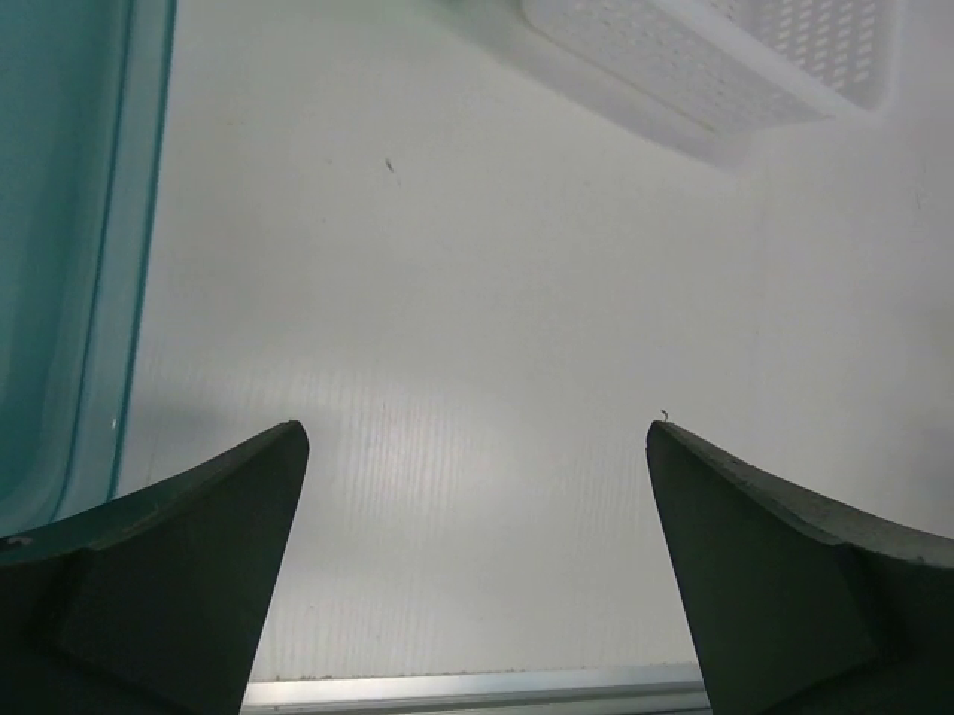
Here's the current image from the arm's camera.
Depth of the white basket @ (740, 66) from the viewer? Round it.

32 centimeters.

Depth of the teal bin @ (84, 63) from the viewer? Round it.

27 centimeters.

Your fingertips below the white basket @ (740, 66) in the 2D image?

Yes.

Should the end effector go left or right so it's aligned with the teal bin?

Left.

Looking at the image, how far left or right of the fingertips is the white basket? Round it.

Right by 16 centimeters.

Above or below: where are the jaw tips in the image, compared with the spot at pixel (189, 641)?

Above.

